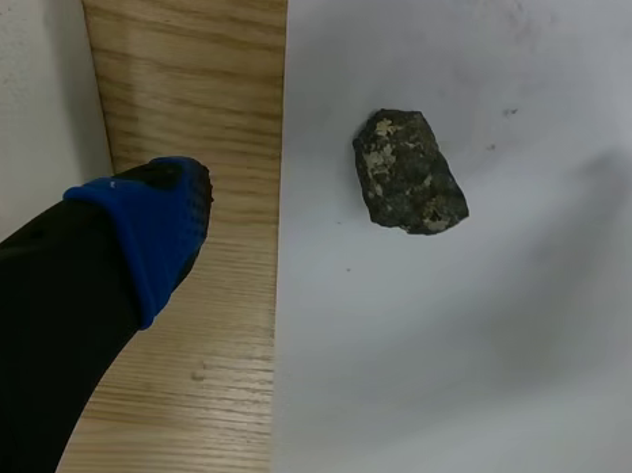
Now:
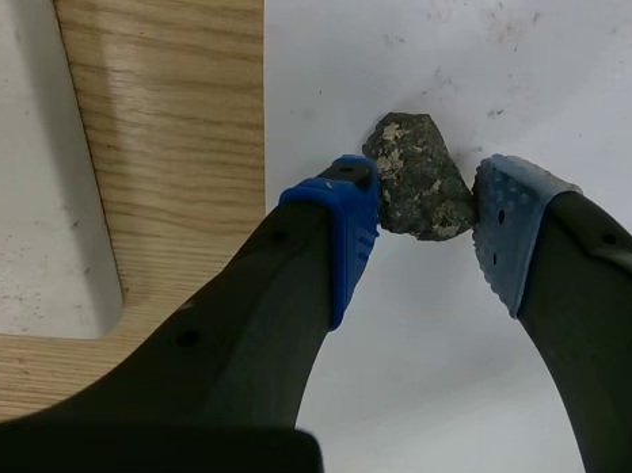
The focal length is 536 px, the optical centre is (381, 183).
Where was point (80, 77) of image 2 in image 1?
[103, 63]
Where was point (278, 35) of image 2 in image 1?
[304, 28]
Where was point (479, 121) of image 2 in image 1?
[496, 118]
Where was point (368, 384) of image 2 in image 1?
[373, 374]
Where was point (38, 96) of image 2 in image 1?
[63, 81]
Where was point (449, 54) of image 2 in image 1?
[471, 52]
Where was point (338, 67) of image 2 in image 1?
[361, 61]
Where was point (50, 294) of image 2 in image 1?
hidden
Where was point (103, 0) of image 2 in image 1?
out of view
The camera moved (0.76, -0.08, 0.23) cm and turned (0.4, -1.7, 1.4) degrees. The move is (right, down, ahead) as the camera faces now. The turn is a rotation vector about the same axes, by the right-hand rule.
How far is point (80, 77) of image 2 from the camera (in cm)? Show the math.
Match in image 1: (103, 63)
Lens distortion: small
Without the rotation = (103, 63) rotated by (-0.4, 1.7, -1.4) degrees = (121, 75)
Disparity in x = 121 − 80 = 41 px
Pixels from centre = 121 − 381 = -260 px
Depth = (focal length × move right − pixels from centre × move ahead) / disparity = (536 × 0.76 − (-260) × 0.23) / 41 = (407.36 − (-59.8)) / 41 = 467.16 / 41 = 11.4 cm
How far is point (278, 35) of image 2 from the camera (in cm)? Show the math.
Match in image 1: (304, 28)
Lens distortion: small
Without the rotation = (304, 28) rotated by (-0.4, 1.7, -1.4) degrees = (317, 34)
Disparity in x = 317 − 278 = 39 px
Pixels from centre = 317 − 381 = -64 px
Depth = (focal length × move right − pixels from centre × move ahead) / disparity = (536 × 0.76 − (-64) × 0.23) / 39 = (407.36 − (-14.72)) / 39 = 422.08 / 39 = 10.8 cm
